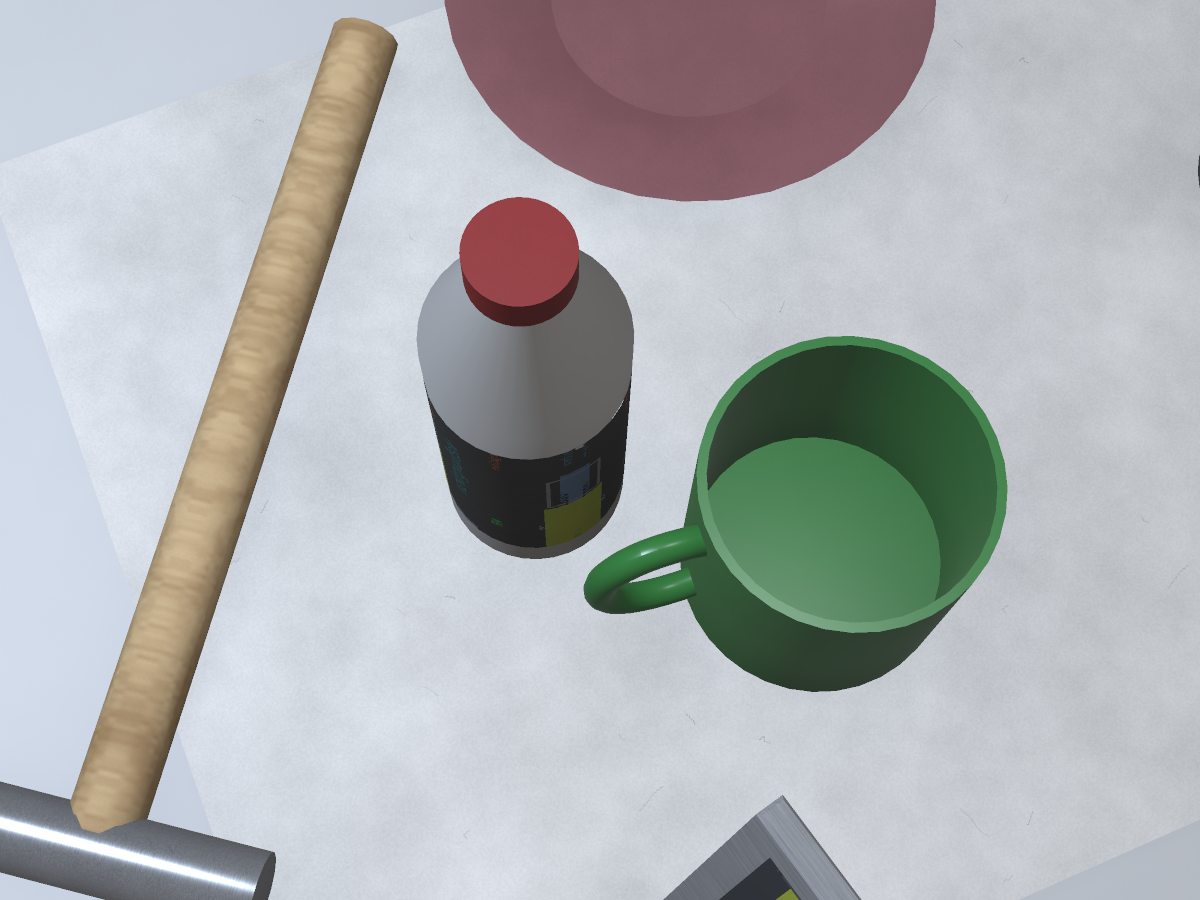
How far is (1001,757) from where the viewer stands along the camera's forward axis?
59.2cm

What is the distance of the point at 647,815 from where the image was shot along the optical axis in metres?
0.585

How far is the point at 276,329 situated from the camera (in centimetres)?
61.1

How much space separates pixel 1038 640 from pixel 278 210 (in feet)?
0.989

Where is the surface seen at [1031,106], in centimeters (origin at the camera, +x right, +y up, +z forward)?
(16.2, 12.9, 66.9)

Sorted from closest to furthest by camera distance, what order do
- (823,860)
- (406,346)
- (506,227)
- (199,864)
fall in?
1. (823,860)
2. (506,227)
3. (199,864)
4. (406,346)

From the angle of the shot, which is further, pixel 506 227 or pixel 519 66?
pixel 519 66

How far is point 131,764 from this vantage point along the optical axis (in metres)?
0.564

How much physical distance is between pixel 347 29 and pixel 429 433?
0.152 m

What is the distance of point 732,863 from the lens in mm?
414

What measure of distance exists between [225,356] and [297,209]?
0.191 ft

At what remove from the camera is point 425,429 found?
0.626 meters

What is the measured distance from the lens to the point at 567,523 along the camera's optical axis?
0.577 metres

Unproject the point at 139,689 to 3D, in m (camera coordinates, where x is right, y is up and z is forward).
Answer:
(-0.147, -0.076, 0.570)

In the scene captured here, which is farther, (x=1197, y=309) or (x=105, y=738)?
(x=1197, y=309)

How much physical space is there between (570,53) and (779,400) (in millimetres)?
176

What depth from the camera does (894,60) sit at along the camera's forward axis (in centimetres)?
66.0
